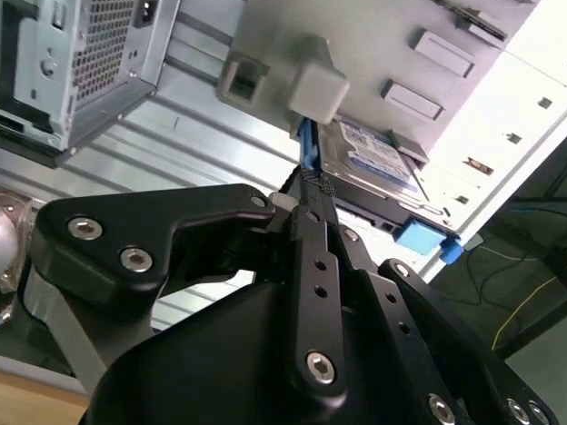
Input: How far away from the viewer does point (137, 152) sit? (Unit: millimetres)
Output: 387
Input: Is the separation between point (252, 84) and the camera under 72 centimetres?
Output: Yep
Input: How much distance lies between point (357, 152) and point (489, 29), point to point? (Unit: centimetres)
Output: 14.7
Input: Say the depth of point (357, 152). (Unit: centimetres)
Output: 27.0
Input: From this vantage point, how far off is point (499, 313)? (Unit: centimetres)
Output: 160.6
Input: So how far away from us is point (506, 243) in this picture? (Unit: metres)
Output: 1.398
